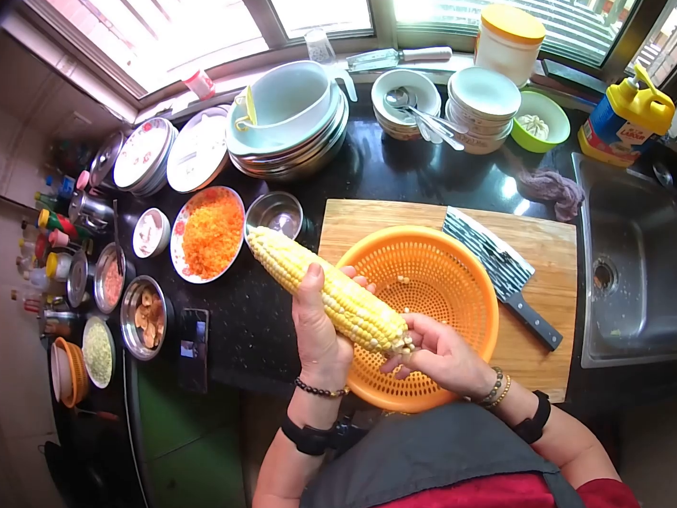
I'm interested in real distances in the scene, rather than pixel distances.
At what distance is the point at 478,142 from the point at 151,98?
31.26 inches

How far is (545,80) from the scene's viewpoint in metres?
0.363

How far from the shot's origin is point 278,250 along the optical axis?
0.988 ft

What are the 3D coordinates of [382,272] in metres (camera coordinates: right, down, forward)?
(0.066, 0.027, 0.431)

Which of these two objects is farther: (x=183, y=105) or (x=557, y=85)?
(x=183, y=105)

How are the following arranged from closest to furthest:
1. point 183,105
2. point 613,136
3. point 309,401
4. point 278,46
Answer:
1. point 309,401
2. point 613,136
3. point 278,46
4. point 183,105

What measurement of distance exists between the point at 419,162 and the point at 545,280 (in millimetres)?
335

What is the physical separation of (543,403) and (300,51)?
2.301 ft

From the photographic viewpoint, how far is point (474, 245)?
0.415m

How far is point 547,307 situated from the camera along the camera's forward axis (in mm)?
370

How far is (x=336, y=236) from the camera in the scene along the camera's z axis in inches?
18.78

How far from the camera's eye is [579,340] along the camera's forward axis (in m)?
0.357

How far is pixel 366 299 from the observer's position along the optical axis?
29.0 centimetres

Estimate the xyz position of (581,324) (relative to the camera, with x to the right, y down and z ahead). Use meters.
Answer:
(0.414, 0.114, 0.362)

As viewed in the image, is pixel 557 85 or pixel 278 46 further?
pixel 278 46

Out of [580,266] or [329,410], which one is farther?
[580,266]

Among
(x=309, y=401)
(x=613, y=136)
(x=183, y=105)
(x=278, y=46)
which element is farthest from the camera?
(x=183, y=105)

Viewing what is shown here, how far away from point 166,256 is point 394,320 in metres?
0.533

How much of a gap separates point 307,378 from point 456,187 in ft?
1.566

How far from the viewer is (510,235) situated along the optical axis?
0.410m

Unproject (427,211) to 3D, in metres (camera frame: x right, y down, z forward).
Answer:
(0.140, -0.070, 0.449)

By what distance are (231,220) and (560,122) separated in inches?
25.38

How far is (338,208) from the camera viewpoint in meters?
0.484
